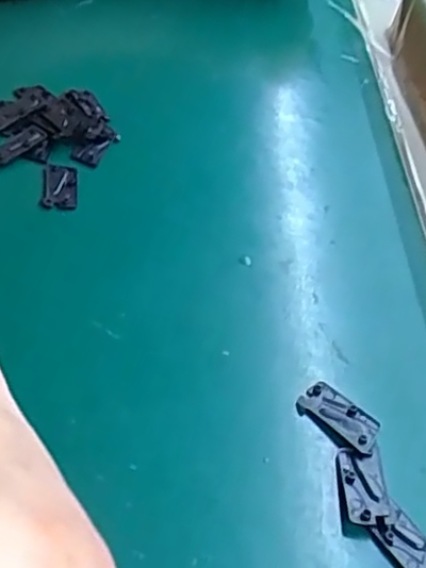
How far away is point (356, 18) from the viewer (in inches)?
21.16

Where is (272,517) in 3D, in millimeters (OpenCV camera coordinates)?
(21, 84, 256)

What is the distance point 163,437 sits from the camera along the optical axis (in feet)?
0.899

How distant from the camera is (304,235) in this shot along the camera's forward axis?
0.362 metres

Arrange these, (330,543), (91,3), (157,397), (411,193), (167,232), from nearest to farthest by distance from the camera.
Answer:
(330,543) < (157,397) < (167,232) < (411,193) < (91,3)

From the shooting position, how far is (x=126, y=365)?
29.8 centimetres

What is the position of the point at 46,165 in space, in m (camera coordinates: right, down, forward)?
(-0.090, -0.064, 0.374)

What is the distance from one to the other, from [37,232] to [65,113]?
0.086 meters

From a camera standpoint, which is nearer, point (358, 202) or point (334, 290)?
point (334, 290)

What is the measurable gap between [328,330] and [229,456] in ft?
0.265

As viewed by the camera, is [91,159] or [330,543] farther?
[91,159]

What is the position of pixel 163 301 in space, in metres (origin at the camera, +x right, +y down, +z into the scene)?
(-0.023, 0.008, 0.322)

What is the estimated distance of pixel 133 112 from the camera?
1.627 feet

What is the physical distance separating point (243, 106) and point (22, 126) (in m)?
0.158

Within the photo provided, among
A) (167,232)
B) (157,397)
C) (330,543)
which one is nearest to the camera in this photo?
(330,543)

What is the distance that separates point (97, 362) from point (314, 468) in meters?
0.099

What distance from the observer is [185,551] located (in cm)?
24.3

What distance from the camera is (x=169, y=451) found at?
26.9cm

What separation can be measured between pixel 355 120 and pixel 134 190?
0.157m

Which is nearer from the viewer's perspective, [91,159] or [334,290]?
[334,290]

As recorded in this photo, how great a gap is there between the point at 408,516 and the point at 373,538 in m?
0.016

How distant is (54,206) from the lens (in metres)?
0.354

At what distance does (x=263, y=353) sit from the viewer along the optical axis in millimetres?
307
